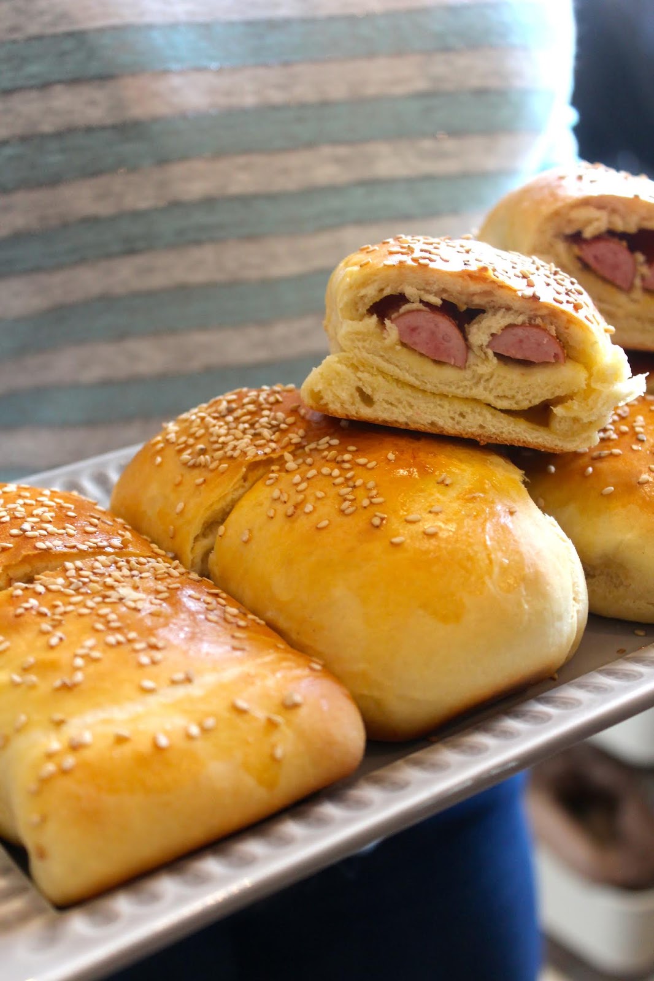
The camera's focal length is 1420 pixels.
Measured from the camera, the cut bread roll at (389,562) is 36.3 cm away.
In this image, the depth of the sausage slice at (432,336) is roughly 39.3 cm.
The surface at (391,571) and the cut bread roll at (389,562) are 0.3 cm apart.
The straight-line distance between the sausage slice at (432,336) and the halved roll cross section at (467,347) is 1.0 cm.
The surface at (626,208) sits 44.0 cm from the camera.
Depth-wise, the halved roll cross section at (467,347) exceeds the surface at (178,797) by 7.3 cm.
